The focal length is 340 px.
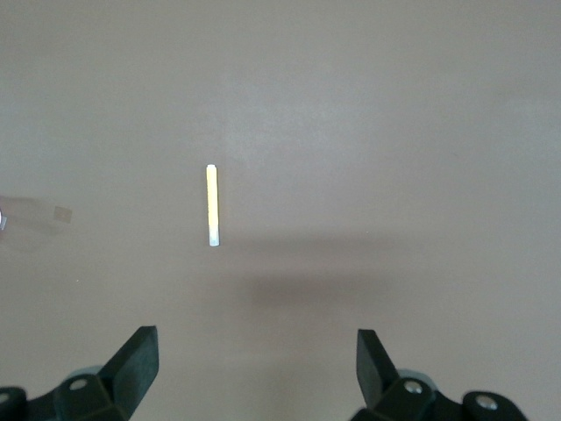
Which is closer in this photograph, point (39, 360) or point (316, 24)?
point (316, 24)

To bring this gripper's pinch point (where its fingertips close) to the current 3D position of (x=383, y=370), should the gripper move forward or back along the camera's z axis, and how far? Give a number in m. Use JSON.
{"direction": "back", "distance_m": 0.049}

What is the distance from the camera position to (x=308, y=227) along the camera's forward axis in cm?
56.2

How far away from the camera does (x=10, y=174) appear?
1.843 ft

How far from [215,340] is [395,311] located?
31.4 cm

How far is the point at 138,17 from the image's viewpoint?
531 millimetres

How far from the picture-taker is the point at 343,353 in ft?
1.916

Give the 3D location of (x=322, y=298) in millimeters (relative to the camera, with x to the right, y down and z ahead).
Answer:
(67, 147, 575)

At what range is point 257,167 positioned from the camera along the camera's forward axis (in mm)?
553

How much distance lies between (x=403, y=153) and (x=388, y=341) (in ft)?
1.045

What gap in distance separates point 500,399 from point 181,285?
0.541 metres

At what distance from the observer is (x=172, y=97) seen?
1.784 feet

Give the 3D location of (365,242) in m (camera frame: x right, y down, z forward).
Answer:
(0.137, 0.051, 0.563)

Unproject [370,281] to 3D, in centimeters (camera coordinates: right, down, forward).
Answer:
(14.7, 11.6, 57.0)

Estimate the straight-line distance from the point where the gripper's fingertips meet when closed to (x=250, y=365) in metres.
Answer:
0.476

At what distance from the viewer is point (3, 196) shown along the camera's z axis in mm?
566

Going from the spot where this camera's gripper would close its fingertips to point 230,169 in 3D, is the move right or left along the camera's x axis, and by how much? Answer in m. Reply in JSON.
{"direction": "left", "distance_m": 0.074}

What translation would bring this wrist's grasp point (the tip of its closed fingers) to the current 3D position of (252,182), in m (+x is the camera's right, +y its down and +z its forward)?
(-0.038, -0.107, 0.392)

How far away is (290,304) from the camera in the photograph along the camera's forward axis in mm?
577

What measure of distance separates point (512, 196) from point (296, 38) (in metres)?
0.432

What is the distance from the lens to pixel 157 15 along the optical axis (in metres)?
0.530

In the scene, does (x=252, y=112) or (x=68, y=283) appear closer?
(x=252, y=112)

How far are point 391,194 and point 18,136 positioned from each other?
62.1 centimetres

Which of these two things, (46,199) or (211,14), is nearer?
(211,14)

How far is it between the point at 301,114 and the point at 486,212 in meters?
0.342
